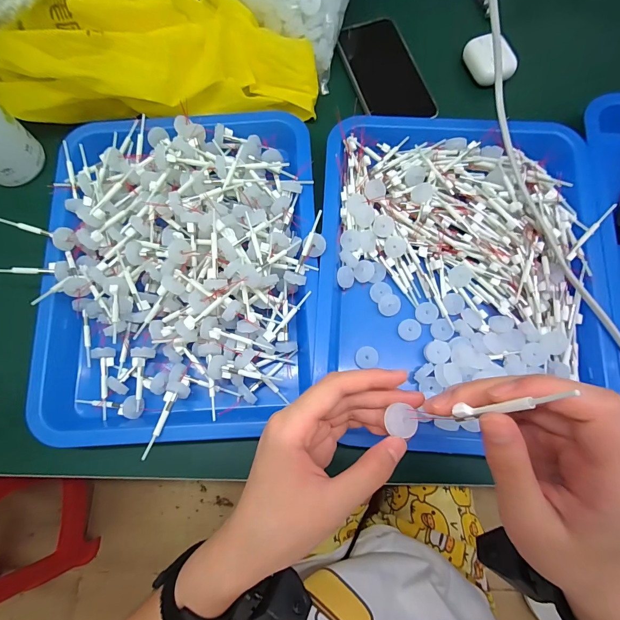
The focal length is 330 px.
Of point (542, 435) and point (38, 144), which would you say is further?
point (38, 144)

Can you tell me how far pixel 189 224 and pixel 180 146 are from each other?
81mm

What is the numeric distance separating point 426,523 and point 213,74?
609 mm

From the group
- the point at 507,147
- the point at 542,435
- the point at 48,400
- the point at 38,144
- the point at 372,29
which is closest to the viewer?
the point at 542,435

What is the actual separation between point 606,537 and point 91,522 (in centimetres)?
126.0

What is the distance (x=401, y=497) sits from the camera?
0.48 meters

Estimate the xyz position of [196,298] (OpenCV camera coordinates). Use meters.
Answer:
(-0.101, -0.009, 0.298)

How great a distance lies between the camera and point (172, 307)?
320 mm

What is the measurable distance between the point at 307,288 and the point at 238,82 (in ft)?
0.83

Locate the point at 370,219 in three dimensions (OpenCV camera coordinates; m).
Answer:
(0.060, -0.089, 0.345)

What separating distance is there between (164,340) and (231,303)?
7.2cm

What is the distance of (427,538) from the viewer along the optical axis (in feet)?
1.42

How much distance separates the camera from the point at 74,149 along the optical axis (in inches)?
13.68

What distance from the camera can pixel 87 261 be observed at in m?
0.34

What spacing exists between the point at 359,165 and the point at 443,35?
0.721 feet

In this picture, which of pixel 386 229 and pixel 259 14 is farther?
pixel 259 14

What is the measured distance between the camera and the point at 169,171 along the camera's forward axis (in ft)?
1.06

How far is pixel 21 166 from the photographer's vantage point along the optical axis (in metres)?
0.38

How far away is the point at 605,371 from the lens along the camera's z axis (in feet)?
0.95

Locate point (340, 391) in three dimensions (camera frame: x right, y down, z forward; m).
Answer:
(0.018, 0.049, 0.194)

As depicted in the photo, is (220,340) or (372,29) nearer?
(220,340)

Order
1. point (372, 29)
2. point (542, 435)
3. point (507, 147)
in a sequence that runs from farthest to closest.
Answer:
point (372, 29) > point (507, 147) > point (542, 435)

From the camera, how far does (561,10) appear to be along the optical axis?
19.04 inches
